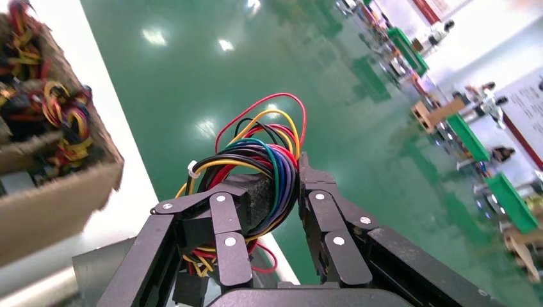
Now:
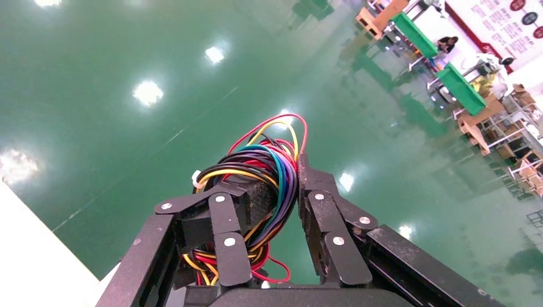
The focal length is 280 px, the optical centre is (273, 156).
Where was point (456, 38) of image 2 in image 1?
[512, 150]
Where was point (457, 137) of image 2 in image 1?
[501, 252]
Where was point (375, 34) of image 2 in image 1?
[427, 127]
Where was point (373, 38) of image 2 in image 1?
[425, 130]
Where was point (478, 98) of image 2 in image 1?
[529, 216]
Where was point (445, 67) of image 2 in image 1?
[497, 175]
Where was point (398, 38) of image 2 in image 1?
[450, 137]
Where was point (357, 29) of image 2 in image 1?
[410, 119]
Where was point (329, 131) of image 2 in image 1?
[362, 203]
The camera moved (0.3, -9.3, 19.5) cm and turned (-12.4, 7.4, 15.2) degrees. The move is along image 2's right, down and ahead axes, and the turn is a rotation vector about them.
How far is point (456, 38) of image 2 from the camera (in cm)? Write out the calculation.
Same point in image 1: (512, 150)
Lens distortion: small
Corrected for the turn = (512, 150) rotated by (12.4, -7.4, -15.2) degrees = (449, 36)
Parallax in x = 449 - 456 = -7 px, too small to triangulate
Estimated depth ~ 504.7 cm
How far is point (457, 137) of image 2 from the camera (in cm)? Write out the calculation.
Same point in image 1: (501, 252)
Lens distortion: small
Corrected for the turn = (501, 252) rotated by (12.4, -7.4, -15.2) degrees = (449, 133)
Parallax in x = 449 - 457 = -8 px, too small to triangulate
Estimated depth ~ 433.7 cm
